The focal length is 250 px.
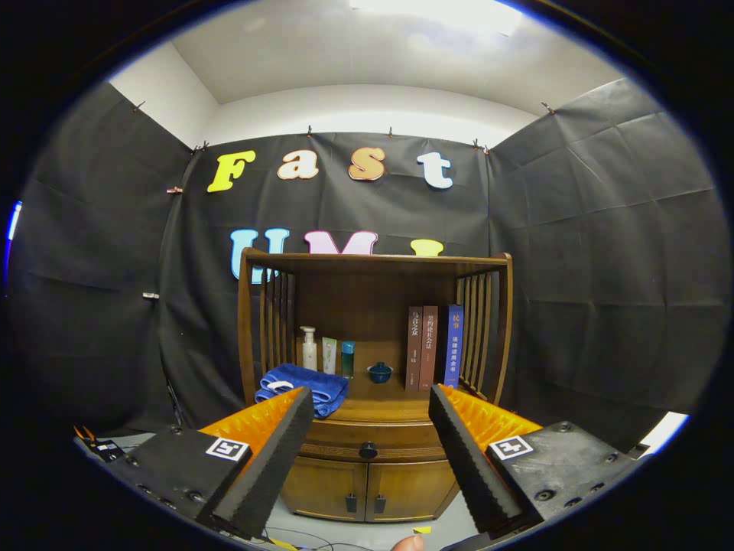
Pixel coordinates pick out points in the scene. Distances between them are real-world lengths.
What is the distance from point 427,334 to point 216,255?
110.6cm

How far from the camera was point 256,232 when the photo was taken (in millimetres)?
1178

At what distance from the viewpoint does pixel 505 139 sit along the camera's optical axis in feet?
3.794

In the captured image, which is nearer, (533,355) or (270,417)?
(270,417)

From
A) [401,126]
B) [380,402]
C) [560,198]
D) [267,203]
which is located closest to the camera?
[380,402]

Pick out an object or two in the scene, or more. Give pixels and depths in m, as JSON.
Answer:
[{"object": "countertop", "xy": [388, 405], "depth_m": 0.518}, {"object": "drawer", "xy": [375, 440], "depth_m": 0.430}, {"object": "white pump bottle", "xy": [310, 350], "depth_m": 0.680}, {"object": "small dark blue lidded pot", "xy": [380, 373], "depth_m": 0.655}, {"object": "folded blue towel", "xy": [324, 389], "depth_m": 0.496}, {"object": "teal bottle", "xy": [348, 357], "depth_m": 0.680}]

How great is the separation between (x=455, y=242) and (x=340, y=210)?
2.042 feet

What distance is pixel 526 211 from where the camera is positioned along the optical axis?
3.287 ft

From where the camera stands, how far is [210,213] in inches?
46.33

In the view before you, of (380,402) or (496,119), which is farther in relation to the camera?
(496,119)

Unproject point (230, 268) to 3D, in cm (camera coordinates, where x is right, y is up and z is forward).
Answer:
(-68.3, 4.4, 112.5)

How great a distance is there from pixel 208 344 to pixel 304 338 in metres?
0.786

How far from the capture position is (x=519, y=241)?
1025 mm

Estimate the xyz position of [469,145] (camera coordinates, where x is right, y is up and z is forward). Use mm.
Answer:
(679, 1024, 1381)

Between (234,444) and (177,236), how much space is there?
4.998ft

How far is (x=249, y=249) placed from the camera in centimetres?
49.4

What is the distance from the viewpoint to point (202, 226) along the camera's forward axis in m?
1.156

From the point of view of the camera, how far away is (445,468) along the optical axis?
41.8 cm
